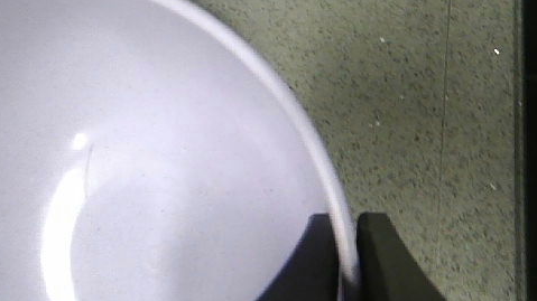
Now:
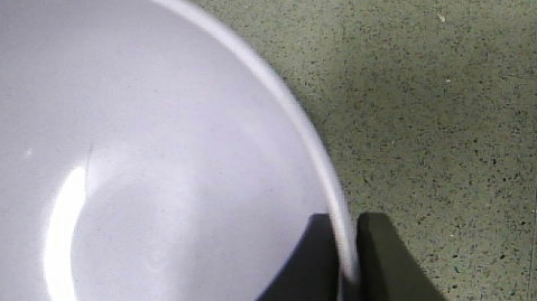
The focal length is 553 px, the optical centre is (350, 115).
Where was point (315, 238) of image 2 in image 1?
on the gripper
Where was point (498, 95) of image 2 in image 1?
[407, 2]
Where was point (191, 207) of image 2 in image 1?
moved
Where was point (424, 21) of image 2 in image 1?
out of view
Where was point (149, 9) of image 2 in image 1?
moved
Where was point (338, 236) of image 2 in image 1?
on the gripper
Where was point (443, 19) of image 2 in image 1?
out of view
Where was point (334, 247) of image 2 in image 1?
on the gripper
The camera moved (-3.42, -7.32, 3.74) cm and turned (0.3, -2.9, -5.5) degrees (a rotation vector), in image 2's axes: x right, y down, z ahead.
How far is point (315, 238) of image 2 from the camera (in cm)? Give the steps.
In image 1: it moves with the camera, so can't triangulate
Depth by eye ~ 10.2 cm
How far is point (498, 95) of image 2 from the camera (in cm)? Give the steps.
In image 1: (407, 2)
Lens distortion: small
Corrected for the turn = (407, 2) rotated by (-0.3, 2.9, 5.5) degrees = (446, 12)
Disparity in y = 12 - 95 = -83 px
Pixels from centre = 12 - 115 = -103 px
Depth = (focal length * move down - pixels from centre * move ahead) / disparity = (553 * (-7.32) - (-103) * 3.74) / (-83) = (-4047.96 - (-385.22)) / (-83) = -3662.74 / (-83) = 44.1 cm
